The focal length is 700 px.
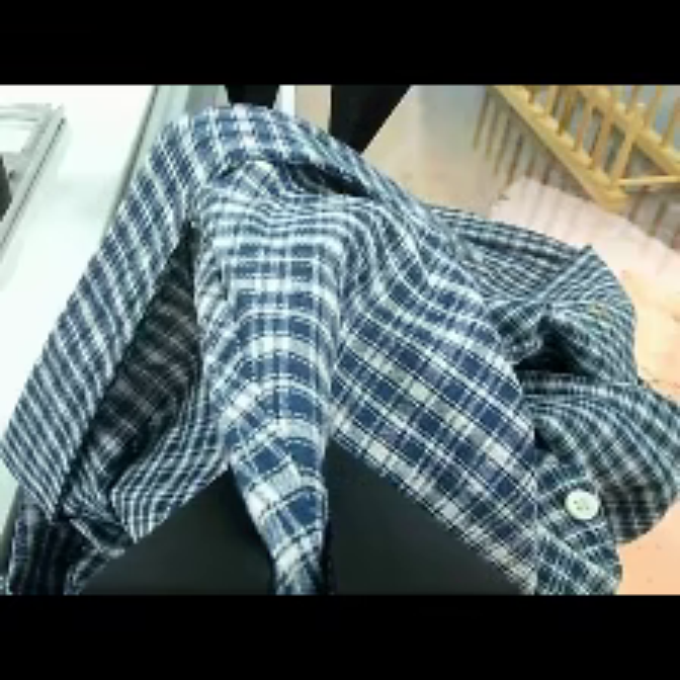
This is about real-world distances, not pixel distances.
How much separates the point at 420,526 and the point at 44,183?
659 millimetres

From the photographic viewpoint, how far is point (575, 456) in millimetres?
336

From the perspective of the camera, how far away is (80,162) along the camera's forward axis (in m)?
0.710

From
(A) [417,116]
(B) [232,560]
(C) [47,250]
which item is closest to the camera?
(B) [232,560]

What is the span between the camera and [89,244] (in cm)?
61.0

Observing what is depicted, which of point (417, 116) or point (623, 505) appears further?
point (417, 116)

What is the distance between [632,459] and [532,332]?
8.8 cm

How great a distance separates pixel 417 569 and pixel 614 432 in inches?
11.89

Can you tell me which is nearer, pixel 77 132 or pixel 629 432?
pixel 629 432

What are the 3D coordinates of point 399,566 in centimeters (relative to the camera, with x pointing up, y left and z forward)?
(-2.7, -1.5, 9.9)

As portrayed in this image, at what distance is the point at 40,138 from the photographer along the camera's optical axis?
28.27 inches

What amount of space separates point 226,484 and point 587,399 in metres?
0.297

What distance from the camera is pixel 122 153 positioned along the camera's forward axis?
0.727 metres

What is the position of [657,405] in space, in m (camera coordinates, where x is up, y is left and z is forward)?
(-0.016, -0.201, 0.386)

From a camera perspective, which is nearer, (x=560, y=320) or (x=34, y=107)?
(x=560, y=320)

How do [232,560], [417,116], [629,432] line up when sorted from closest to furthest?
[232,560] → [629,432] → [417,116]

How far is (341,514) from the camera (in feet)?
0.374

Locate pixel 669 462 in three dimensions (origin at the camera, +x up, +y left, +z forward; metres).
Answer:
(-0.046, -0.200, 0.374)

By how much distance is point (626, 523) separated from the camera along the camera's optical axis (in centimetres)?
37.5

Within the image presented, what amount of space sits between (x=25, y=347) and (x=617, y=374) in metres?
0.401

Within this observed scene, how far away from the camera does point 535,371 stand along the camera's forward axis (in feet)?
1.334

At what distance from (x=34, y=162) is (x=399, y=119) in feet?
1.422

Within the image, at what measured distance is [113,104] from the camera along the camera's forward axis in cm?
80.7
